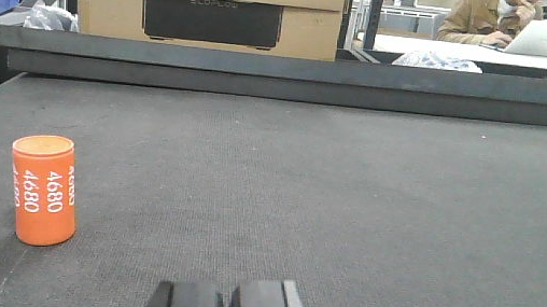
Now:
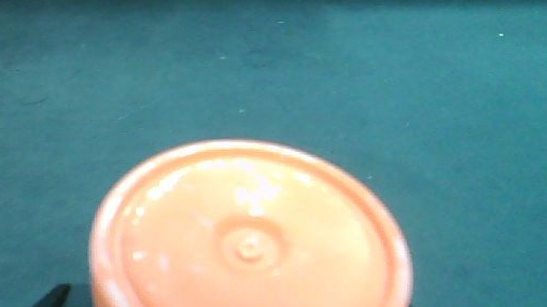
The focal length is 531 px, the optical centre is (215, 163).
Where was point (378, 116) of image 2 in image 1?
[380, 165]
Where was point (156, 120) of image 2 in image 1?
[174, 146]
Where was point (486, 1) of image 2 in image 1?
[467, 119]
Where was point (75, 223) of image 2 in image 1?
[93, 189]
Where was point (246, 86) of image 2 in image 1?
[257, 138]
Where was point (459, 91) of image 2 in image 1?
[452, 160]
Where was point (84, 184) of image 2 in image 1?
[103, 170]
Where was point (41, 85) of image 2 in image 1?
[71, 120]
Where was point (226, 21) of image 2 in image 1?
[240, 106]
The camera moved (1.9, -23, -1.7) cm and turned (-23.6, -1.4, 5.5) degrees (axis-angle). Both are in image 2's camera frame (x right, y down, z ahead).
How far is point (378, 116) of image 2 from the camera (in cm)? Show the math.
In image 1: (380, 165)
Lens distortion: small
Corrected for the turn = (380, 165) rotated by (23.6, 1.4, -5.5) degrees = (399, -86)
Shift in y = -86 - 116 = -202 px
Pixels from centre = -86 - 163 = -249 px
Depth = (focal length * move down - pixels from centre * move ahead) / shift = (531 * (-23) - (-249) * (-1.7)) / (-202) = (-12213 - 423.3) / (-202) = -12636.3 / (-202) = 62.6 cm
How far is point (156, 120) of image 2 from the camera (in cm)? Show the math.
In image 1: (174, 146)
Lens distortion: small
Corrected for the turn = (174, 146) rotated by (23.6, 1.4, -5.5) degrees = (171, -85)
Shift in y = -85 - 120 = -205 px
Pixels from centre = -85 - 163 = -248 px
Depth = (focal length * move down - pixels from centre * move ahead) / shift = (531 * (-23) - (-248) * (-1.7)) / (-205) = (-12213 - 421.6) / (-205) = -12634.6 / (-205) = 61.6 cm
